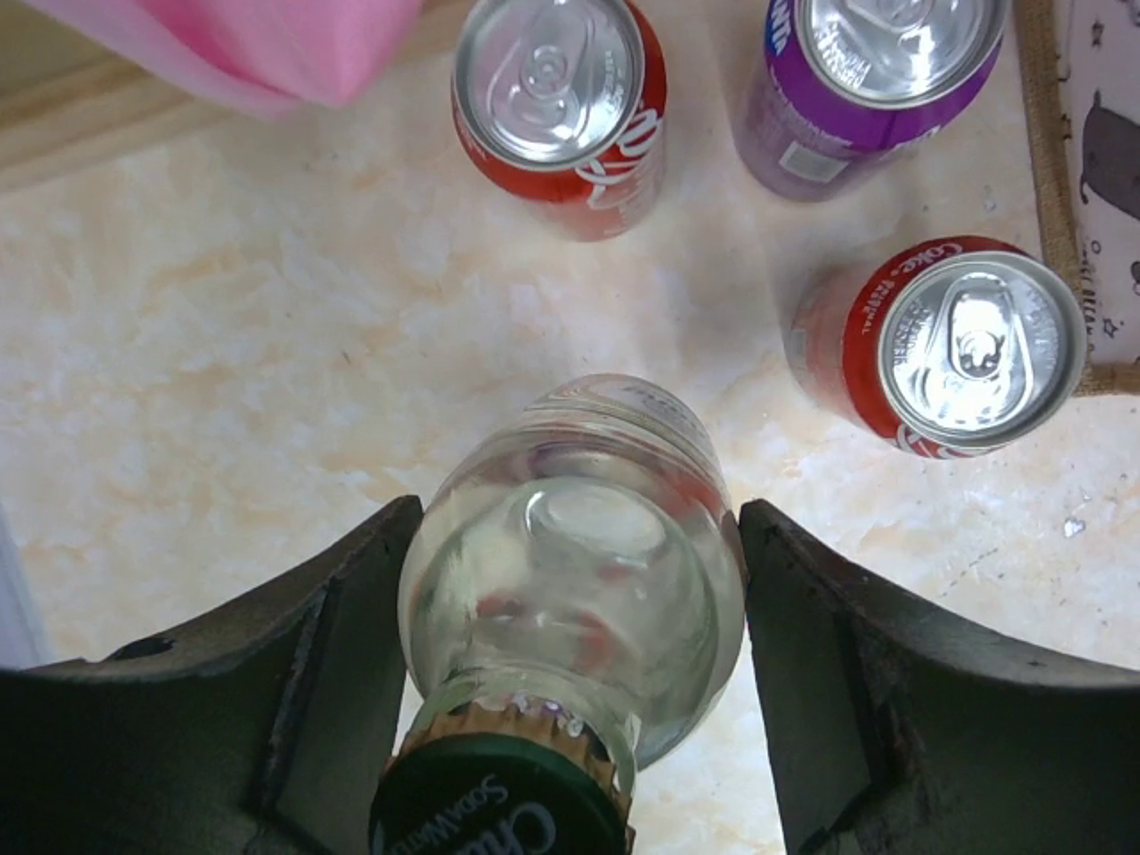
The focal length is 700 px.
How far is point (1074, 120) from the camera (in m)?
0.261
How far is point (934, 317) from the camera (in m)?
0.190
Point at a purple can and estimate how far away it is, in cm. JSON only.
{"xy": [861, 79], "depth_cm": 18.7}
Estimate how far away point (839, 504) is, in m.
0.312
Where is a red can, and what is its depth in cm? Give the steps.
Pixel: (560, 89)
Edge pixels: (455, 120), (663, 120)
Span in pixels = 663 - 455 = 208 px
Physical span: about 6.1 cm
Depth = focal length * physical span / span in pixels = 700 * 6.1 / 208 = 20.5 cm
